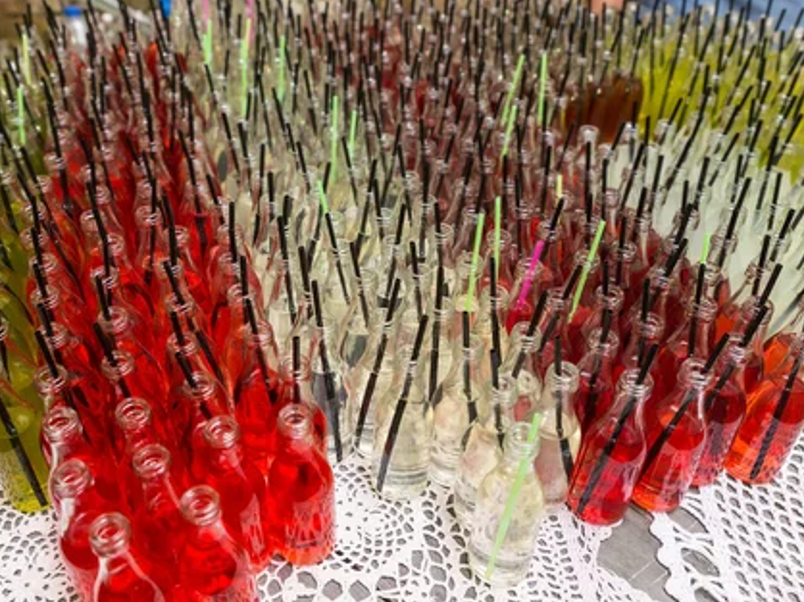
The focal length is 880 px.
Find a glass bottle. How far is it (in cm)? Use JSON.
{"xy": [508, 514], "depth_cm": 76.1}
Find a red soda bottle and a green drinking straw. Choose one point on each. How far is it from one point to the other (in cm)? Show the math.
Red soda bottle: at (216, 576), depth: about 69.8 cm
Green drinking straw: at (512, 499), depth: about 75.3 cm
Difference across the image: about 24.8 cm
Depth difference = 75.3 - 69.8 = 5.5 cm
Total distance = sqrt(difference across the image^2 + depth difference^2) = sqrt(24.8^2 + 5.5^2) = 25.4 cm
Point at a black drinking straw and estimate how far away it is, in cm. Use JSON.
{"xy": [793, 374], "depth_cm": 84.5}
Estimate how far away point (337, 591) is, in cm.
79.1
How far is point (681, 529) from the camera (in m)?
0.848
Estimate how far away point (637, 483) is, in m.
0.855
